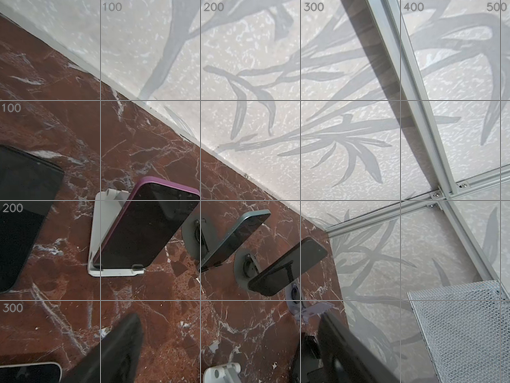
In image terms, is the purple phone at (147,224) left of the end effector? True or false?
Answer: True.
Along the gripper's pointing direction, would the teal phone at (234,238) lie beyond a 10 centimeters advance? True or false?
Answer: True.
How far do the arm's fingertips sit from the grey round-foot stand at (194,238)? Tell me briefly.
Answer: About 32.3 centimeters.
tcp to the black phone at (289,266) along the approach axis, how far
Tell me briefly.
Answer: Close to 24.7 centimeters.
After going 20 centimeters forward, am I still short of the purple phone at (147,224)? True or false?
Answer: False.
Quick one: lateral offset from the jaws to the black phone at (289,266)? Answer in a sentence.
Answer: It's 11.0 centimeters to the right.
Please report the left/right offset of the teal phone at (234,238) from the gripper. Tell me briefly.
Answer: Roughly 1.0 centimeters to the right.
